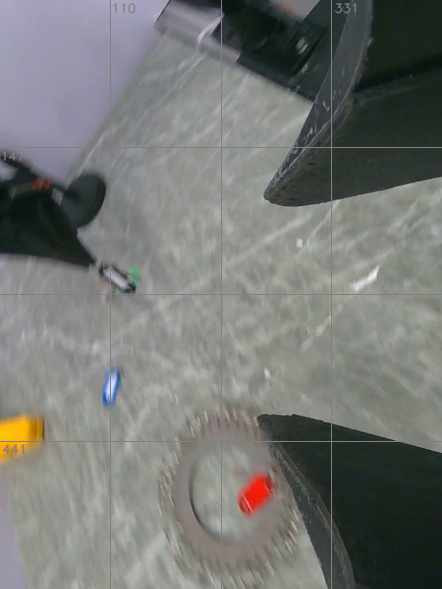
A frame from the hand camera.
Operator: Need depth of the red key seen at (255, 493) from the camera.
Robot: 37.1 cm.
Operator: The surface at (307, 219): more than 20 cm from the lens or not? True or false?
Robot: True.
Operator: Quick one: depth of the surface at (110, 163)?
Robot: 68.7 cm.
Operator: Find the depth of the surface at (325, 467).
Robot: 10.4 cm.
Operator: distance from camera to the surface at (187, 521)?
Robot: 40.8 cm.
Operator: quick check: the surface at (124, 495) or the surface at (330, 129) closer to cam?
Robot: The surface at (330, 129).
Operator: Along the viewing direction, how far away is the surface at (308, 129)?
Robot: 10.0 cm.
